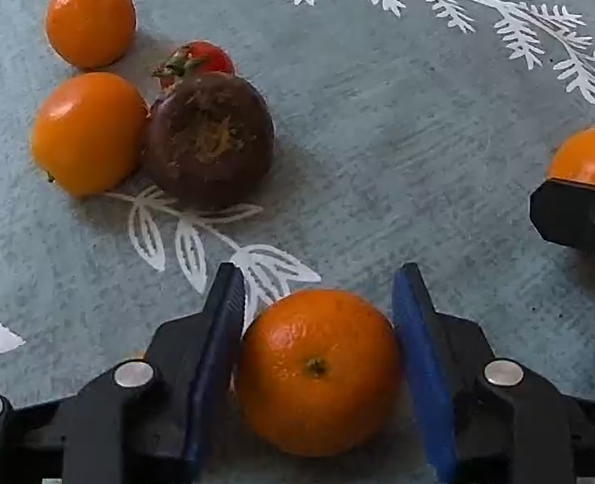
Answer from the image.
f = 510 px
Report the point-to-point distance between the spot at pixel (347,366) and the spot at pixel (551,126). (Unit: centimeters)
around 13.8 centimetres

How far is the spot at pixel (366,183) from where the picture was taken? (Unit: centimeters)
around 16.7 centimetres

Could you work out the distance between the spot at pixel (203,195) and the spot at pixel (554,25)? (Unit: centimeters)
around 19.8 centimetres

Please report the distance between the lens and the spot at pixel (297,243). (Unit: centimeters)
around 15.5 centimetres

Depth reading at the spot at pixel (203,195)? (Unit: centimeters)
around 15.1 centimetres

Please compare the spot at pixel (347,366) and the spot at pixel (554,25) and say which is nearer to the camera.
the spot at pixel (347,366)

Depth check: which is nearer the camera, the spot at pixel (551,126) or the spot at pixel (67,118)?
the spot at pixel (67,118)

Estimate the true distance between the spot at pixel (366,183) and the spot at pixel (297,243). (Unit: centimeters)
around 3.2 centimetres

